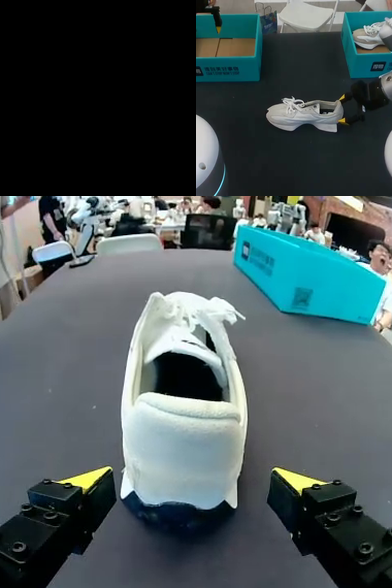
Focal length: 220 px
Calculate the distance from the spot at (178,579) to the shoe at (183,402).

approximately 141 millimetres

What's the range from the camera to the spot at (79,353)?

approximately 275 millimetres

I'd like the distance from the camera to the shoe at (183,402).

approximately 73 millimetres

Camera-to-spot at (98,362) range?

approximately 263 millimetres

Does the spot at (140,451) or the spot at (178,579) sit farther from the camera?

the spot at (178,579)

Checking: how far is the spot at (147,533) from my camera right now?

approximately 139 millimetres

